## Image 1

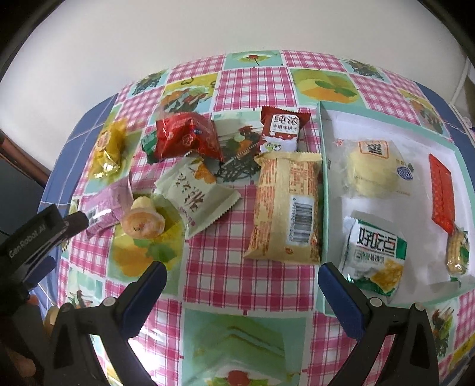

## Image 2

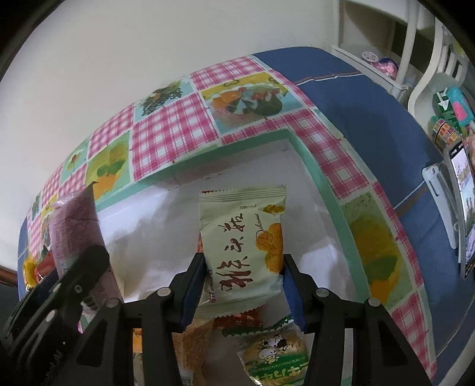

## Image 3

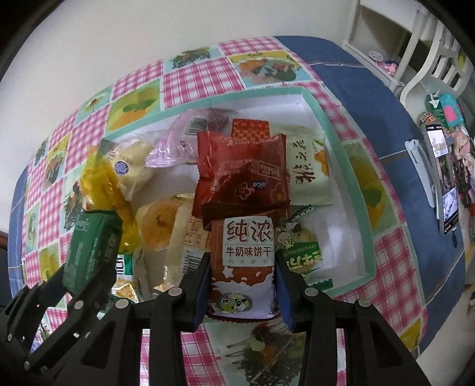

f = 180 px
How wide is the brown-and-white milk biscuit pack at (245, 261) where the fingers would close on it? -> 3.7 cm
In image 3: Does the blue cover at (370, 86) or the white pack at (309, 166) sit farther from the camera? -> the blue cover
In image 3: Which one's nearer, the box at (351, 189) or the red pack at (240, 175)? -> the red pack
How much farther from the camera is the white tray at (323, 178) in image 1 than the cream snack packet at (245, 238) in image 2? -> 4.2 cm
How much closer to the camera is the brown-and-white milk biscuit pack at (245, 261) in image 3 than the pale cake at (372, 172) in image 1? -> 2.2 cm
